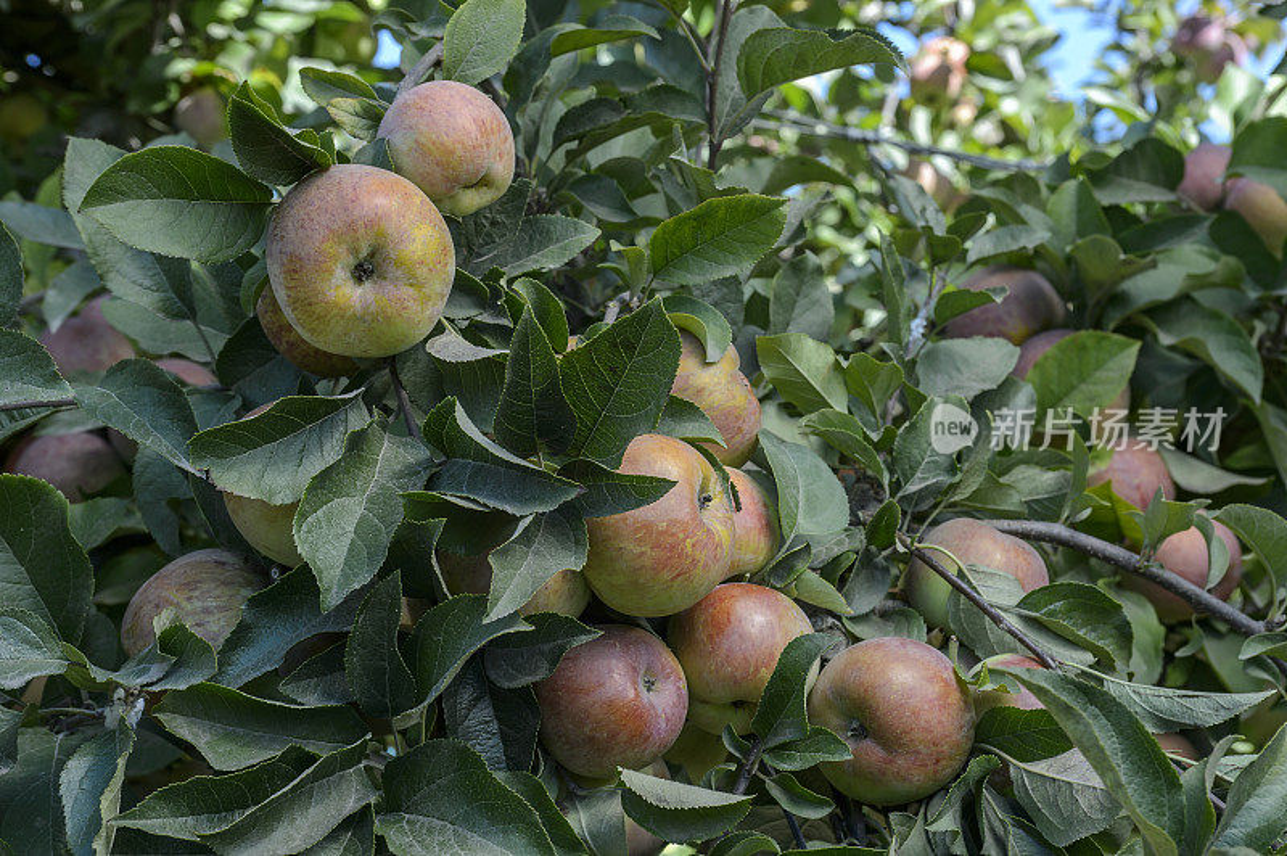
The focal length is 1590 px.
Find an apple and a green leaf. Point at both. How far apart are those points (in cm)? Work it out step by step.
Apple: at (359, 261), depth ≈ 56.4 cm
Green leaf: at (253, 724), depth ≈ 55.2 cm
Offset in the image plane ≈ 16.6 cm
Depth offset = 56.4 − 55.2 = 1.2 cm
Total distance = √(offset in the image plane² + depth offset²) = √(16.6² + 1.2²) = 16.6 cm
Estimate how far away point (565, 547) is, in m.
0.550
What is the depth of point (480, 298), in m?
0.619
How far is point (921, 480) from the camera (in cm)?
71.5
